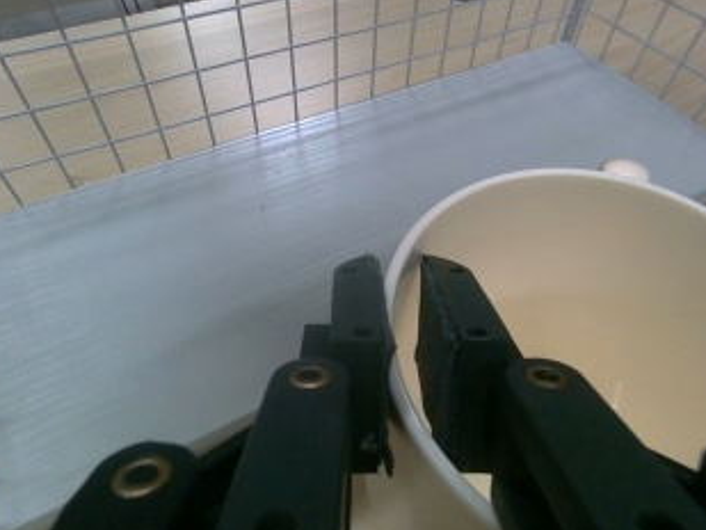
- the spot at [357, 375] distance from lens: 3 inches.
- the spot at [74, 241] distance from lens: 9 inches.
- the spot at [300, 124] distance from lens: 11 inches.
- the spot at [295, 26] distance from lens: 15 inches.
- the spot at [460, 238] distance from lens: 6 inches.
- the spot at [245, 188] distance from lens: 10 inches.
